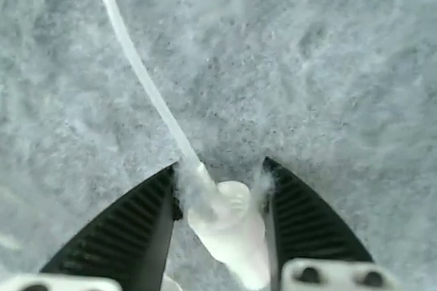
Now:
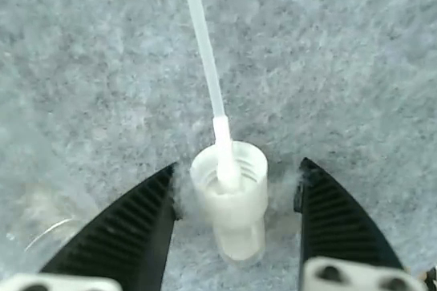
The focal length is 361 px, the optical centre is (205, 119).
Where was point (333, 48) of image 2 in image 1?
[294, 143]
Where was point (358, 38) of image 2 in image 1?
[313, 131]
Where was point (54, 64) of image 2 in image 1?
[88, 199]
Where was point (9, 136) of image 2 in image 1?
hidden
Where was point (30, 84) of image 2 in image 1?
[77, 215]
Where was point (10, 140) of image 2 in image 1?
hidden
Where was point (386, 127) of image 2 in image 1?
[373, 192]
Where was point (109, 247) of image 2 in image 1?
on the gripper
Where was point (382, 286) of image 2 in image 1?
on the gripper
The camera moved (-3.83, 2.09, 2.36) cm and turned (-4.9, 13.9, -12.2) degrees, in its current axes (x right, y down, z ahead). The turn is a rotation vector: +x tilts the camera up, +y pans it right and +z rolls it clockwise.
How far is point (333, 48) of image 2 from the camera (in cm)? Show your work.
Match in image 1: (294, 143)
Lens distortion: small
With the camera's turn undone = (294, 143) rotated by (4.9, -13.9, 12.2) degrees = (202, 120)
Shift in x = 202 - 333 = -131 px
Pixels from centre = 202 - 205 = -3 px
Depth = (focal length · move right - pixels from centre · move ahead) / shift = (361 · (-3.83) - (-3) · 2.36) / (-131) = (-1382.63 - (-7.08)) / (-131) = -1375.55 / (-131) = 10.5 cm
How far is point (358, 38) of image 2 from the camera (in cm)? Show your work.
Match in image 1: (313, 131)
Lens distortion: small
With the camera's turn undone = (313, 131) rotated by (4.9, -13.9, 12.2) degrees = (221, 113)
Shift in x = 221 - 358 = -137 px
Pixels from centre = 221 - 205 = 16 px
Depth = (focal length · move right - pixels from centre · move ahead) / shift = (361 · (-3.83) - 16 · 2.36) / (-137) = (-1382.63 - 37.76) / (-137) = -1420.39 / (-137) = 10.4 cm
